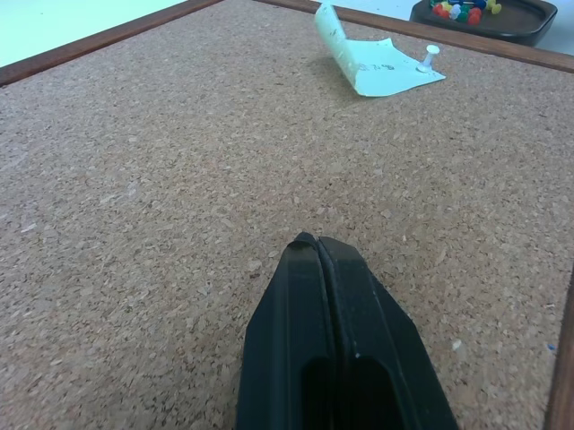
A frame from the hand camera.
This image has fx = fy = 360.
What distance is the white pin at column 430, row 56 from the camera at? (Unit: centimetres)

19.5cm

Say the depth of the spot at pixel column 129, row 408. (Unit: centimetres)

8.0cm

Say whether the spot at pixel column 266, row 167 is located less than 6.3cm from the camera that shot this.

no

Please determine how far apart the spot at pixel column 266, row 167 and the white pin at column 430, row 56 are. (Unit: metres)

0.127m

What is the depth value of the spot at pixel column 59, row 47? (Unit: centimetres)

21.3cm

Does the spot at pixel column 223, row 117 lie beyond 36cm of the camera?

no

